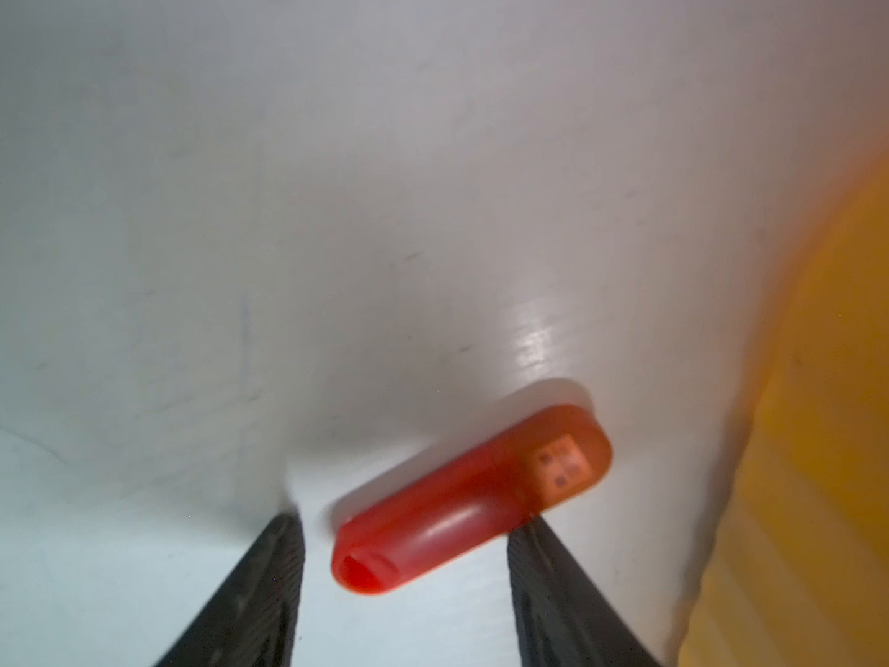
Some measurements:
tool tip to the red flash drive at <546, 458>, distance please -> Around 1.5 inches, I'd say.
